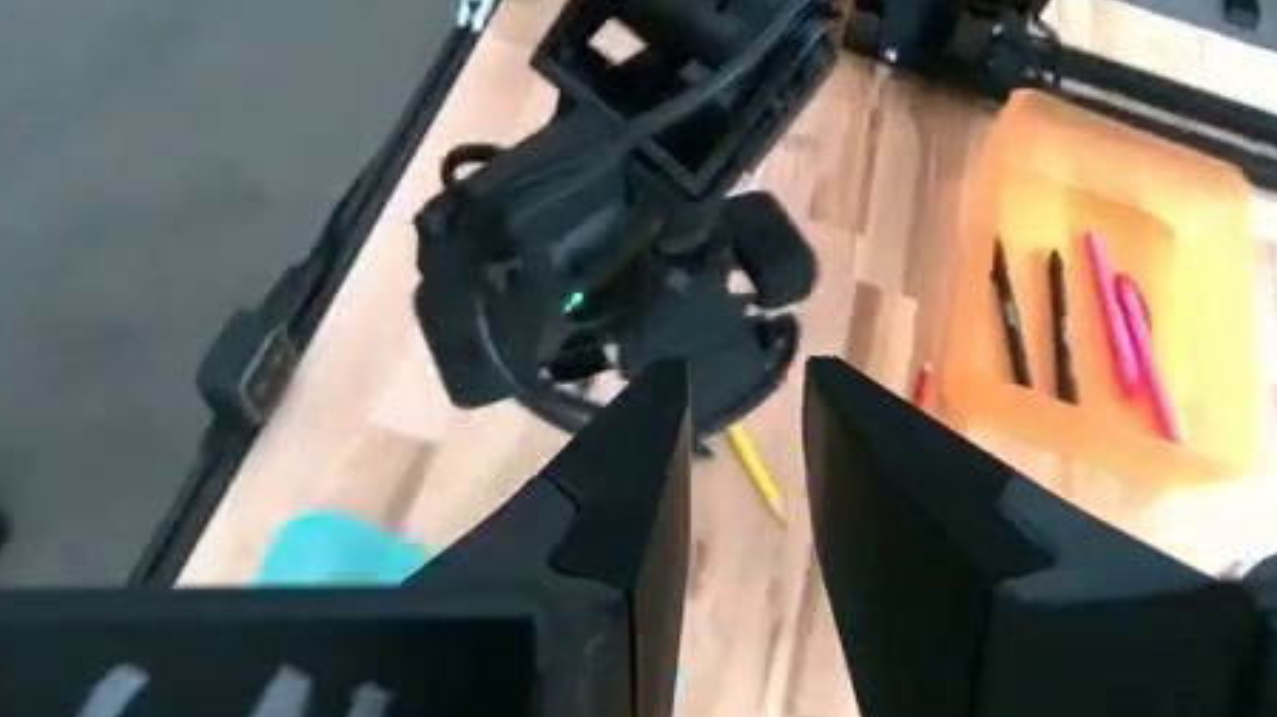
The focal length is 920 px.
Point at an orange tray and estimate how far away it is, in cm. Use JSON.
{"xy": [1079, 174], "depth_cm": 73.8}
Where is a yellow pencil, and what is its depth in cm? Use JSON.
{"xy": [755, 462], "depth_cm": 55.9}
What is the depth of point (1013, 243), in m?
0.695
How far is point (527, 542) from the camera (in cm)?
6.3
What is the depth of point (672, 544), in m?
0.079
